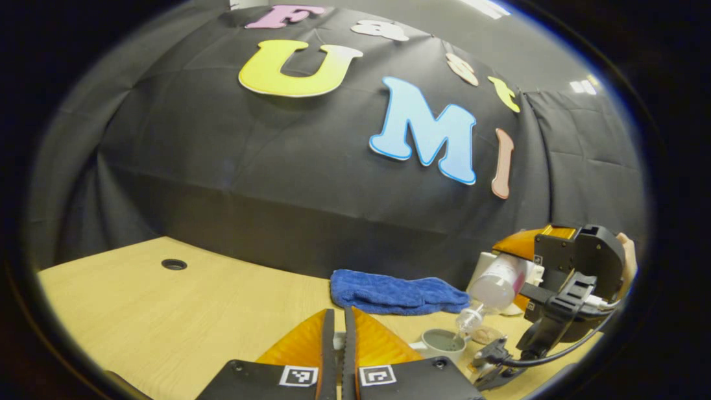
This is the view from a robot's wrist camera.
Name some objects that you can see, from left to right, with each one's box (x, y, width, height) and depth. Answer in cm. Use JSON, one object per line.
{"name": "yellow letter U", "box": [239, 40, 124, 57], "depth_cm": 40.8}
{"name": "blue towel", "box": [331, 269, 139, 47], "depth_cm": 39.6}
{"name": "blue letter M", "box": [370, 77, 106, 108], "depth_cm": 52.4}

